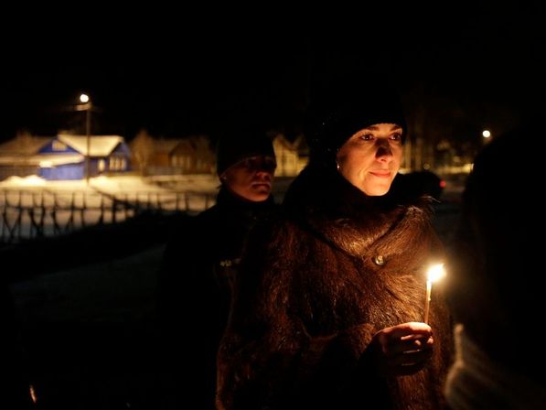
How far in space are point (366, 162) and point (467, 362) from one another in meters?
1.14

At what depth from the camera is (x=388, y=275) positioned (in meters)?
1.91

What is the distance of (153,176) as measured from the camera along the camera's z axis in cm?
5529

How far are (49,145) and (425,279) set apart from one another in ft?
190

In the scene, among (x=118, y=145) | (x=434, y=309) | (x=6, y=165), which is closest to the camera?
(x=434, y=309)

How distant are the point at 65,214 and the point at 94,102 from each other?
145 feet

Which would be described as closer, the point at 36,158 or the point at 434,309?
the point at 434,309

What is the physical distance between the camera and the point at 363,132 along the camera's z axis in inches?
79.2

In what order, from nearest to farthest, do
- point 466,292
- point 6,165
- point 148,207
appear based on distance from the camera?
1. point 466,292
2. point 148,207
3. point 6,165

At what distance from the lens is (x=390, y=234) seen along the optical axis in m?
1.93

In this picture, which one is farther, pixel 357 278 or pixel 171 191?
pixel 171 191

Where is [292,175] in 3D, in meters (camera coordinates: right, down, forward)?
(2.32, -3.60, 60.59)

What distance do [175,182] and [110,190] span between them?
907 centimetres

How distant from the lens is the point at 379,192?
2000 mm

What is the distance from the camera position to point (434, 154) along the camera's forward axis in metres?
65.4

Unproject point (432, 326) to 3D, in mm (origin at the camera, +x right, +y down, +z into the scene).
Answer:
(630, 480, 1974)

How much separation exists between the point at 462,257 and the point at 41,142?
59481mm

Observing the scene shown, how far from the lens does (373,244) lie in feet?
6.26

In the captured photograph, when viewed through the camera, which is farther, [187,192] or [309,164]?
[187,192]

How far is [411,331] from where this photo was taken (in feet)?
5.46

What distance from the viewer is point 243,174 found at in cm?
366

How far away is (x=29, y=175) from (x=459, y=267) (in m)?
54.5

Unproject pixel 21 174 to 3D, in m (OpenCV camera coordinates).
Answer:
(-24.55, -2.99, 49.45)
